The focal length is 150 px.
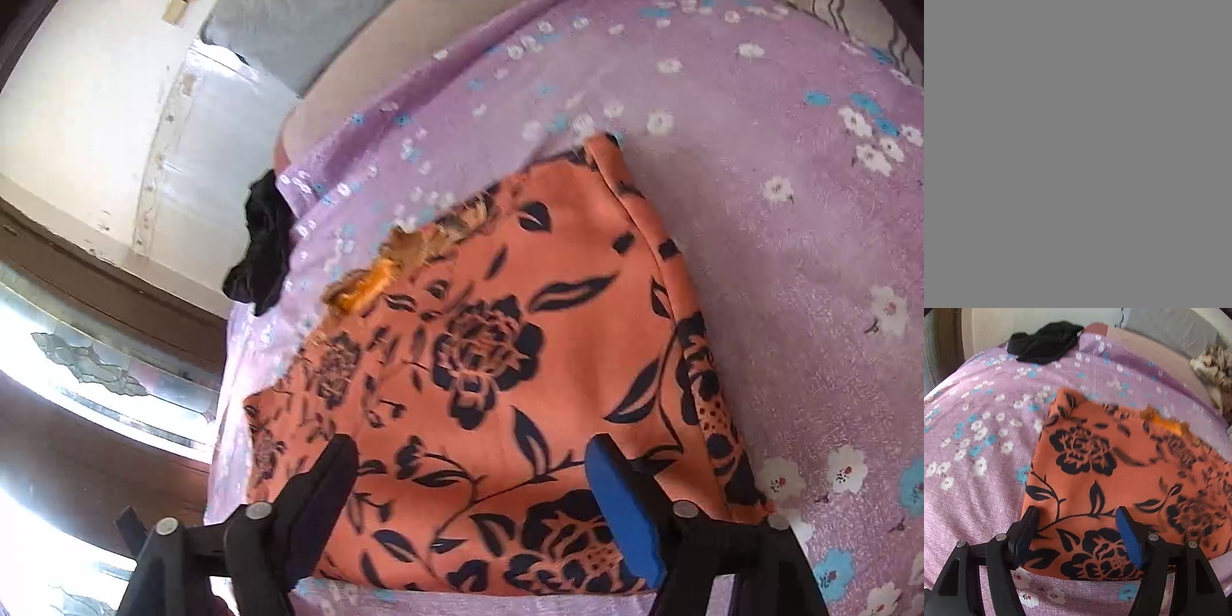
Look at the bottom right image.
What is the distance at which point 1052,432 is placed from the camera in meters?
0.172

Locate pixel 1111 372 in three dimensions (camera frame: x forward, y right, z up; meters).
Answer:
(0.423, 0.114, 0.310)

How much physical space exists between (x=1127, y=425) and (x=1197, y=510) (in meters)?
0.162

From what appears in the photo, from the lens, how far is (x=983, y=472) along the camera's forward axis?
149 millimetres

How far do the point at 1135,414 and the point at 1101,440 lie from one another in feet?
0.406

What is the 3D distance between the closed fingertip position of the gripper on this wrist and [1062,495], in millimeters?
17

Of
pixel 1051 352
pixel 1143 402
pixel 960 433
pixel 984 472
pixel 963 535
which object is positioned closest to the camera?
pixel 963 535

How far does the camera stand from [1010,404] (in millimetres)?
242

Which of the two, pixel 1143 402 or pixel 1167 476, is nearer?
pixel 1167 476

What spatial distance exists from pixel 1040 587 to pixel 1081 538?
0.212 ft

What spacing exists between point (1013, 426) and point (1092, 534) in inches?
7.40

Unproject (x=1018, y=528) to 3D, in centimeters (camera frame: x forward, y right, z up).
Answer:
(7.8, -3.7, -4.1)

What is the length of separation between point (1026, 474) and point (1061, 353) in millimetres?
486

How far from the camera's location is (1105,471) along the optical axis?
155mm

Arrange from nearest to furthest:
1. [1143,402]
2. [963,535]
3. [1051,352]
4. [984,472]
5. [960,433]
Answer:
[963,535] < [984,472] < [960,433] < [1143,402] < [1051,352]

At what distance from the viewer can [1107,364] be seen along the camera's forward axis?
1.445ft

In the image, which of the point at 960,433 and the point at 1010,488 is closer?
the point at 1010,488

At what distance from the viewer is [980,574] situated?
0.270 feet

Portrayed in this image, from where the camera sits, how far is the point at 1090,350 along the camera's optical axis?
44.2 centimetres

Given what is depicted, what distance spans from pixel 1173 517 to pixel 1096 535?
0.088 meters

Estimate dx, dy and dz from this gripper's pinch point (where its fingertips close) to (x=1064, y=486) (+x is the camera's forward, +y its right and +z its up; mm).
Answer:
(8, -10, 19)

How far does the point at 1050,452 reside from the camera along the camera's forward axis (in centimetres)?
15.7

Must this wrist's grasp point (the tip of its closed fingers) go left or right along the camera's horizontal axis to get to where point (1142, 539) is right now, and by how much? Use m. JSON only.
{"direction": "right", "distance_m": 0.040}

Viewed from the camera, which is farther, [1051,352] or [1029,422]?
[1051,352]

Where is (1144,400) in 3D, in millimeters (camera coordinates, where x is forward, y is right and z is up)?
(351, 183, 173)

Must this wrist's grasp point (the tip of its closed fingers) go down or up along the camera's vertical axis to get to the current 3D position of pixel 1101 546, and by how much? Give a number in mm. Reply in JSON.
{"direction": "down", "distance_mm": 27}

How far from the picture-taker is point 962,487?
0.429ft
